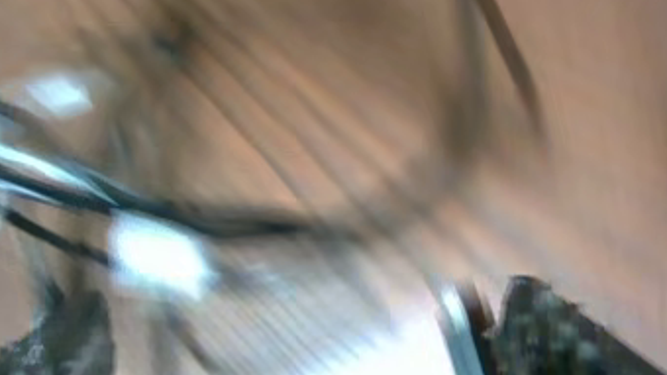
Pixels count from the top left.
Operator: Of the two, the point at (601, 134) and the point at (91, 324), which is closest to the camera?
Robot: The point at (91, 324)
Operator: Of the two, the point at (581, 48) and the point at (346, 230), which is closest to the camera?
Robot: The point at (581, 48)
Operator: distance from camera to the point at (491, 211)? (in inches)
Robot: 7.9 in
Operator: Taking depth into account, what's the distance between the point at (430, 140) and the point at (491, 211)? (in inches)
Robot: 1.2 in
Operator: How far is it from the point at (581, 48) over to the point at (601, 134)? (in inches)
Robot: 1.1 in
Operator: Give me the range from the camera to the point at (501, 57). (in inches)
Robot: 8.0 in
